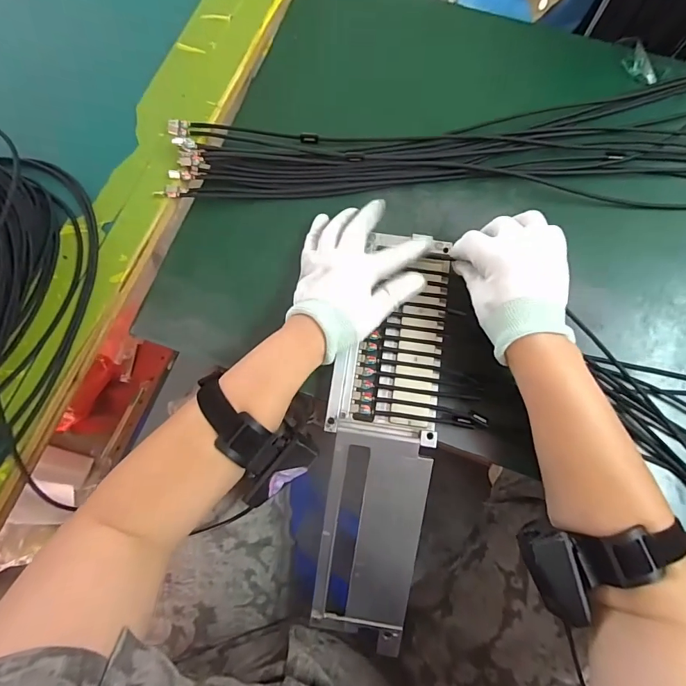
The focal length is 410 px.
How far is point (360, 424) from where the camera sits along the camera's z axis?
0.368m

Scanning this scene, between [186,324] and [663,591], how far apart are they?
1.434 ft

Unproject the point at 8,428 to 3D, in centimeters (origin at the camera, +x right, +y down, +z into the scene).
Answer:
(-29.6, 7.5, 36.1)

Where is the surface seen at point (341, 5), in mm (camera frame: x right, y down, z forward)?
(-2, -469, 566)

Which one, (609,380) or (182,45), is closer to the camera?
(609,380)

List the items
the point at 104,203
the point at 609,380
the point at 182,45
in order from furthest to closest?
the point at 182,45
the point at 104,203
the point at 609,380

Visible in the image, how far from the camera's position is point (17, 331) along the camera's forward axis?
37.8cm

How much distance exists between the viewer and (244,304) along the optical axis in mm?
396

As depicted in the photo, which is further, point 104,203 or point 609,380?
point 104,203

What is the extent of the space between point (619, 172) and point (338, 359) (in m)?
0.366

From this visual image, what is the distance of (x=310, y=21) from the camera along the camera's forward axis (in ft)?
1.844

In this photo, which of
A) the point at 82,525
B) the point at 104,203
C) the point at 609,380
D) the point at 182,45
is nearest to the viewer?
the point at 82,525

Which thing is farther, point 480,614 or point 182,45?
point 182,45

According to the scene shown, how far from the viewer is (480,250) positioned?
33.8cm

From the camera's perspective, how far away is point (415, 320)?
1.294 ft

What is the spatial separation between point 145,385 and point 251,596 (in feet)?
1.483

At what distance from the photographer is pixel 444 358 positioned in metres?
0.385

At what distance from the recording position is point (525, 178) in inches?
17.20

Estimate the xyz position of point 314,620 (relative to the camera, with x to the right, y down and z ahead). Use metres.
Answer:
(-0.028, 0.266, 0.391)

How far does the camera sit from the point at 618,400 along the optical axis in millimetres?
380

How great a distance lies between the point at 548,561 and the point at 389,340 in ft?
0.705

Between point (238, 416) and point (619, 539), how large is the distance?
0.293 m

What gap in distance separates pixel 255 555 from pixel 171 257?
31.1cm
